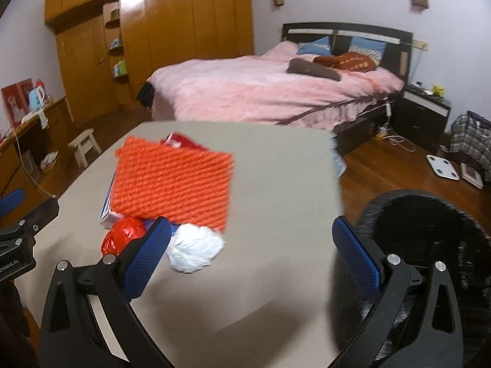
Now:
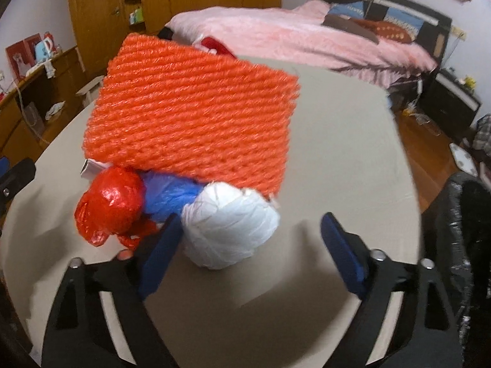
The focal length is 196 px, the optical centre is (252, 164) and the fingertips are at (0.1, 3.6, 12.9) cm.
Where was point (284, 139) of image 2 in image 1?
[225, 196]
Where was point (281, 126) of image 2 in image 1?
[223, 188]
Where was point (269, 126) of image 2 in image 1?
[215, 189]
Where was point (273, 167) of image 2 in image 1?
[219, 213]
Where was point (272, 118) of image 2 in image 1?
[217, 184]
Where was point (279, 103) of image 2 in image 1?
[221, 174]
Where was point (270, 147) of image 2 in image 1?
[217, 202]
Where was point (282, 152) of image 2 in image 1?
[225, 203]
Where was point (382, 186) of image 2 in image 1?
[305, 218]
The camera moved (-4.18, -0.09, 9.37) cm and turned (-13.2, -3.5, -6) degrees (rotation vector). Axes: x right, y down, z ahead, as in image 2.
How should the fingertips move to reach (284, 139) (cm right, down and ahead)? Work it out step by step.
Same point in image 1: (225, 196)
Lens distortion: small
Corrected for the turn = (225, 196) rotated by (13.2, 3.5, 6) degrees = (237, 148)
Disparity in x = 237 - 284 = -47 px
Pixels from centre = 237 - 252 = -15 px
Depth = (focal length · move right - pixels from centre · move ahead) / disparity = (196 · (-4.18) - (-15) · 9.37) / (-47) = (-819.28 - (-140.55)) / (-47) = -678.73 / (-47) = 14.4 cm
Right of the camera = (x - centre x) · depth / focal length = (284 - 252) · 14.4 / 196 = 2.4 cm
Down from the camera = (y - centre y) · depth / focal length = (139 - 164) · 14.4 / 196 = -1.8 cm
From the fingertips = (right, down, depth) - fingertips = (2.4, -1.8, 14.4) - (0.1, 3.6, 12.9) = (2.3, -5.4, 1.5) cm
Between the fingers? no
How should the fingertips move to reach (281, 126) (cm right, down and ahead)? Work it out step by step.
Same point in image 1: (223, 188)
Lens distortion: small
Corrected for the turn = (223, 188) rotated by (13.2, 3.5, 6) degrees = (235, 140)
Disparity in x = 235 - 281 = -46 px
Pixels from centre = 235 - 252 = -17 px
Depth = (focal length · move right - pixels from centre · move ahead) / disparity = (196 · (-4.18) - (-17) · 9.37) / (-46) = (-819.28 - (-159.29)) / (-46) = -659.99 / (-46) = 14.3 cm
Right of the camera ≈ 2.2 cm
Down from the camera ≈ -2.9 cm
From the fingertips = (right, down, depth) - fingertips = (2.2, -2.9, 14.3) - (0.1, 3.6, 12.9) = (2.1, -6.5, 1.4) cm
Between the fingers? no
